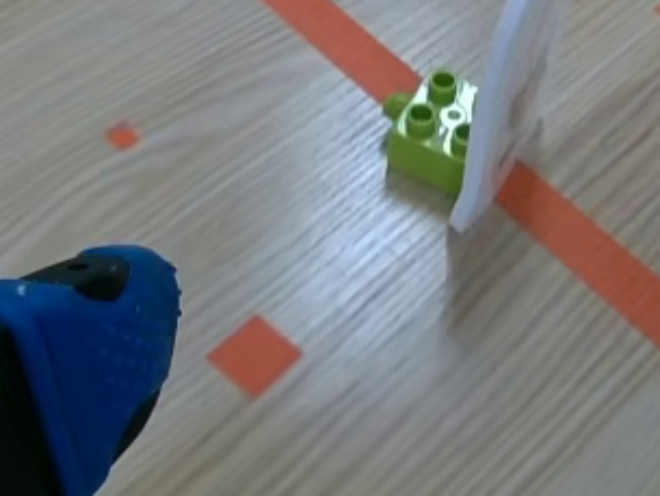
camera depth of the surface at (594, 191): 27.9 cm
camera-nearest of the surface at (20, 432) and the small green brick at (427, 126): the surface at (20, 432)
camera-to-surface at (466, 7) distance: 32.0 cm
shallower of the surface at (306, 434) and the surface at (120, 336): the surface at (120, 336)
